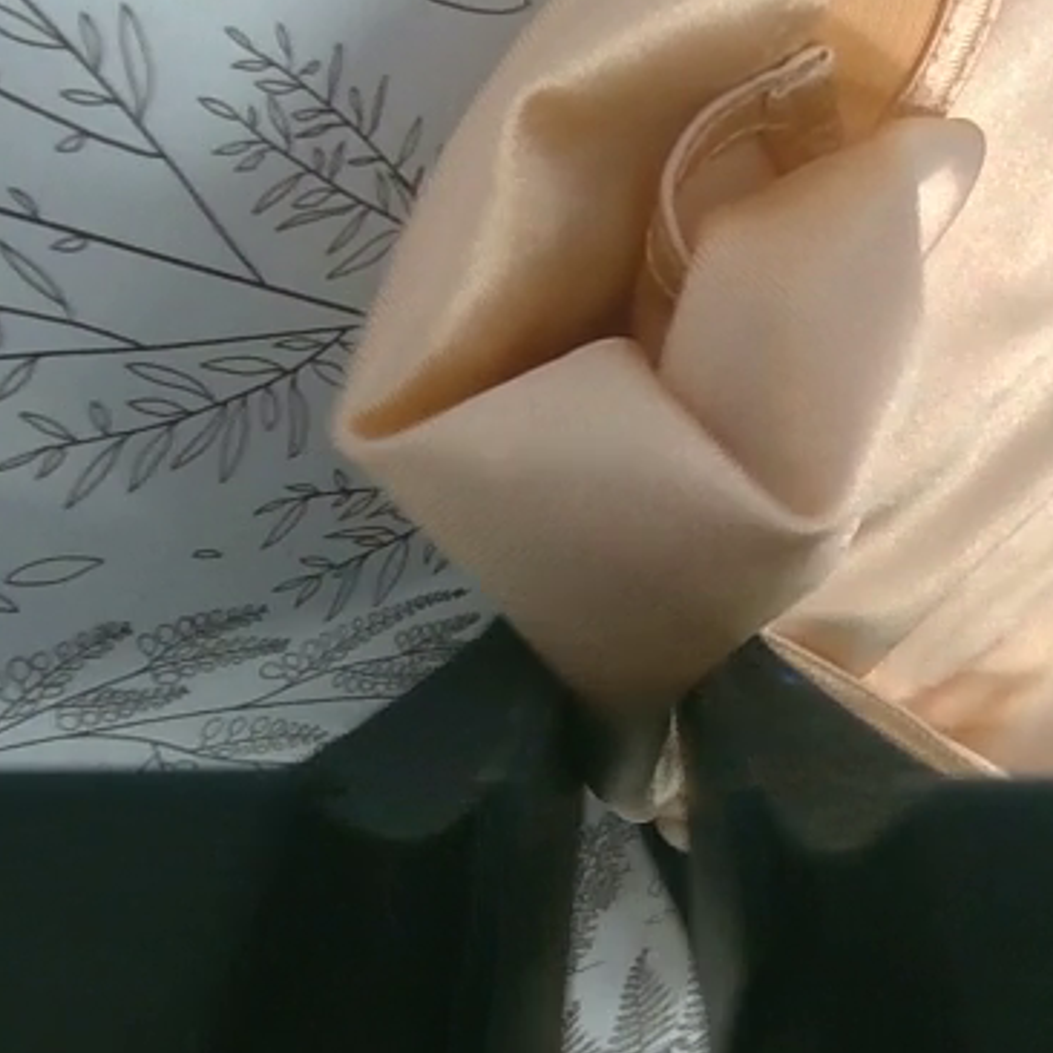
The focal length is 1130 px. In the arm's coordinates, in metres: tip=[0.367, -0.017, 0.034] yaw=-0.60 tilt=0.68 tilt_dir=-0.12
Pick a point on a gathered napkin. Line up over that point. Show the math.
Gathered napkin: pixel (867, 274)
Where the gripper would land: (565, 517)
Error right in the image ≈ 0.014 m
Error up in the image ≈ 0.048 m
Image right, in the arm's axes = (cos(yaw), sin(yaw)) = (cos(-0.60), sin(-0.60)) = (0.825, -0.565)
Image up, in the arm's axes = (-sin(yaw), cos(yaw)) = (0.565, 0.825)
Move = error right × image right + error up × image up = 0.014 × (0.825, -0.565) + 0.048 × (0.565, 0.825) = (0.039, 0.032) m
Target = tip + move = (0.367, -0.017) + (0.039, 0.032) = (0.406, 0.015) m
Distance to move = √(0.039² + 0.032²) = 0.050 m
Already lined up (within 0.02 m)? 0.050 ≥ 0.02, so no
